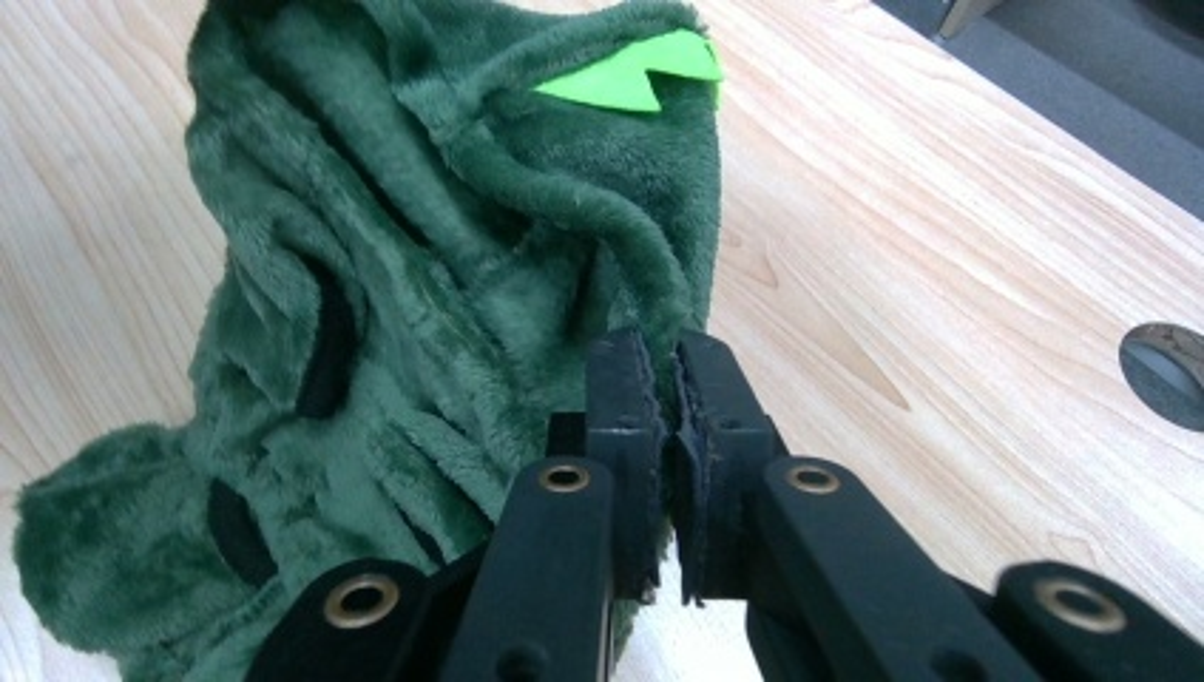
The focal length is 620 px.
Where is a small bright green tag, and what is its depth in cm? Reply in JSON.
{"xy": [609, 83], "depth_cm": 10.5}
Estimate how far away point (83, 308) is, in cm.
25.1
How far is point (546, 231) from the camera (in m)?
0.11
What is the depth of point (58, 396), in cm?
23.4
